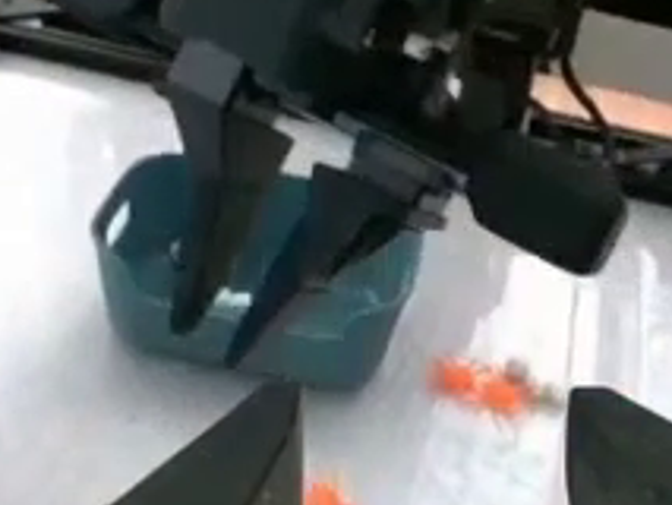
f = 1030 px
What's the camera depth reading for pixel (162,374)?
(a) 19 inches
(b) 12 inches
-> (a)
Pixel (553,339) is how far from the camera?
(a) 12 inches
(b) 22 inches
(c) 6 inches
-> (b)
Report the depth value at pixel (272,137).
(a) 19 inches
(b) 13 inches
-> (b)
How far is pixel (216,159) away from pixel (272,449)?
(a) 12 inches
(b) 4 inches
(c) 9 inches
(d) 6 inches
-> (c)
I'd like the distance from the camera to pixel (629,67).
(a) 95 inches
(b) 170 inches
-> (a)
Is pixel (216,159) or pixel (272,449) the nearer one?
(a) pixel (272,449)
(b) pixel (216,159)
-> (a)
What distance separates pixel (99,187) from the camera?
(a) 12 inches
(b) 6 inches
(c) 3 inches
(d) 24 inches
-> (d)
